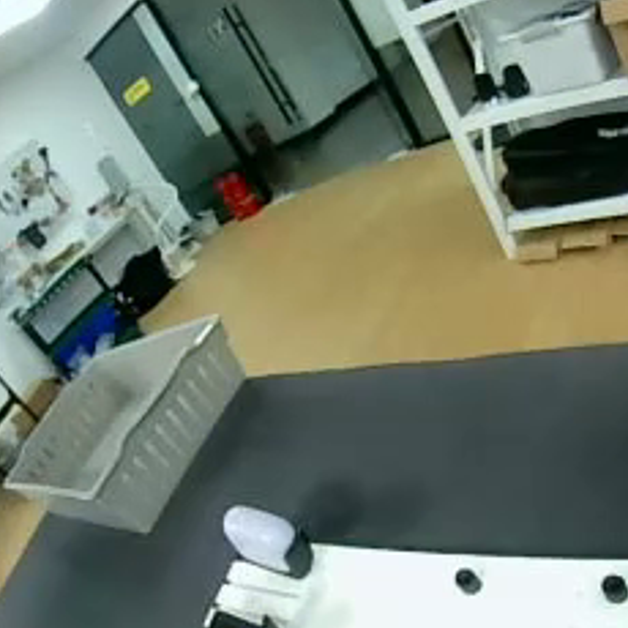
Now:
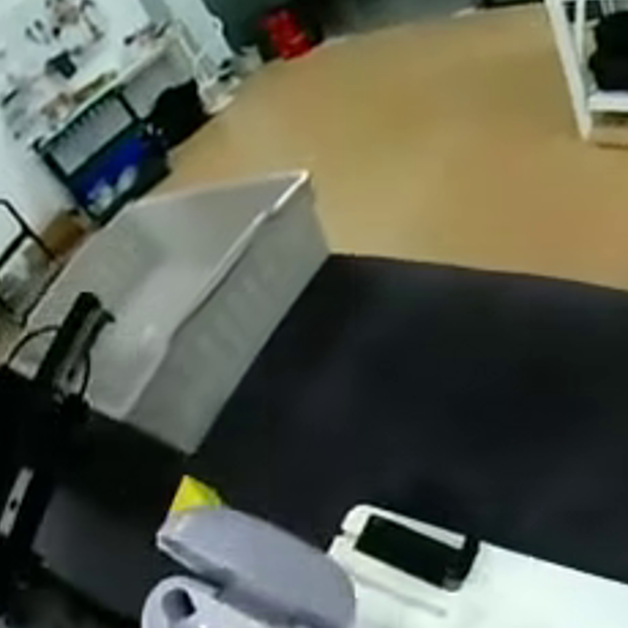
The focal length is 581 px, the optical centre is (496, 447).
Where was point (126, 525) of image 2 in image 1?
[101, 590]
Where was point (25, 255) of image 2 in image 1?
[14, 421]
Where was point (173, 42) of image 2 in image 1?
[133, 211]
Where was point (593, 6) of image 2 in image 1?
[500, 132]
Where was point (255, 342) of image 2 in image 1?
[191, 447]
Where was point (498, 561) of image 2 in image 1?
[334, 554]
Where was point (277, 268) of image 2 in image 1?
[203, 390]
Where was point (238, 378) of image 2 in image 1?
[180, 475]
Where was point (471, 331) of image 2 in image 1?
[333, 412]
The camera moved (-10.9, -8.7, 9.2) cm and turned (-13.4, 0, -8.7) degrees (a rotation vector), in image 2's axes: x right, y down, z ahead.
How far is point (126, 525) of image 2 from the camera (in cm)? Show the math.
Same point in image 1: (101, 590)
Lens distortion: too large to triangulate
Depth by eye ≈ 36.9 cm
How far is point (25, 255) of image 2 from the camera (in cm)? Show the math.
Same point in image 1: (14, 421)
Lens distortion: too large to triangulate
Depth by eye ≈ 266.5 cm
